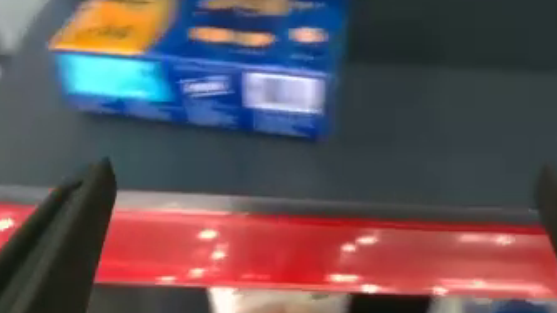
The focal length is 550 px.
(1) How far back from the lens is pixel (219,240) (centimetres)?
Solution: 28.8 centimetres.
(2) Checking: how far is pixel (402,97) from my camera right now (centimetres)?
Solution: 37.2 centimetres.
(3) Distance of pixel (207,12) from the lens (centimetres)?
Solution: 34.5 centimetres.
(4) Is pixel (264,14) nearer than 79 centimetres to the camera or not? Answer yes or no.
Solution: Yes.
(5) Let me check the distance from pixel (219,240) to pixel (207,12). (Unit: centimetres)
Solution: 14.5 centimetres.
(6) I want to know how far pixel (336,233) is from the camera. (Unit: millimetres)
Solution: 289 millimetres.
